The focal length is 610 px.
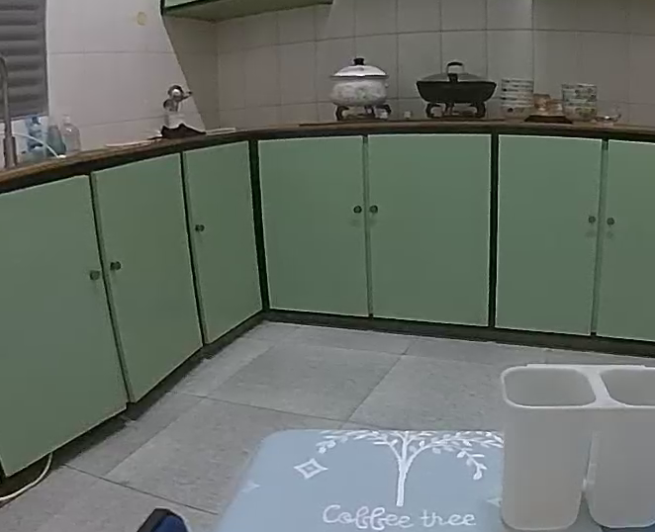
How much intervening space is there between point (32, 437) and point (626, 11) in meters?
2.542

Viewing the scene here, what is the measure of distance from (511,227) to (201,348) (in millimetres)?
1163

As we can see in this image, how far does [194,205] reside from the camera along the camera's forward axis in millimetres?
2058

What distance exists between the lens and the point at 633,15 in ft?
6.821

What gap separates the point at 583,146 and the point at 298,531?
1696 mm

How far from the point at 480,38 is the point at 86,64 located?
1603 mm

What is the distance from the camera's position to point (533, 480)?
16.94 inches

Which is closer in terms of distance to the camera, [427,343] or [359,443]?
[359,443]

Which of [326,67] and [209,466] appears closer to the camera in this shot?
[209,466]

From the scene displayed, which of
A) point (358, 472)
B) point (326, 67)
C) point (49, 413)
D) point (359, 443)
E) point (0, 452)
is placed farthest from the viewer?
point (326, 67)

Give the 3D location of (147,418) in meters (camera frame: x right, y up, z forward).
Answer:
(-0.559, -0.447, 1.759)

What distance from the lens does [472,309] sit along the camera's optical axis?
2.133m

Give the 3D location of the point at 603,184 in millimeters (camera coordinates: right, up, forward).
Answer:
(880, 283, 1816)

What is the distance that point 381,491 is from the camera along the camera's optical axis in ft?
1.713

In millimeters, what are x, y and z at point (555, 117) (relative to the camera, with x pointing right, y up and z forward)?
(769, 533, 1960)

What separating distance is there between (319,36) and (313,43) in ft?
0.141

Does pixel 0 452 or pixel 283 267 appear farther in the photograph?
pixel 283 267

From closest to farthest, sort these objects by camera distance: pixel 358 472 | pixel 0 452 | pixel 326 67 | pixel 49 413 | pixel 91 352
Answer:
pixel 358 472 → pixel 0 452 → pixel 49 413 → pixel 91 352 → pixel 326 67

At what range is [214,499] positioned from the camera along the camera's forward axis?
1349 mm

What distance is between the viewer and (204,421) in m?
1.723

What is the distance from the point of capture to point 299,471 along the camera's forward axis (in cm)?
56.3

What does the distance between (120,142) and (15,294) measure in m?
1.172

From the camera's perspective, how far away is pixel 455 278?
2.133 metres
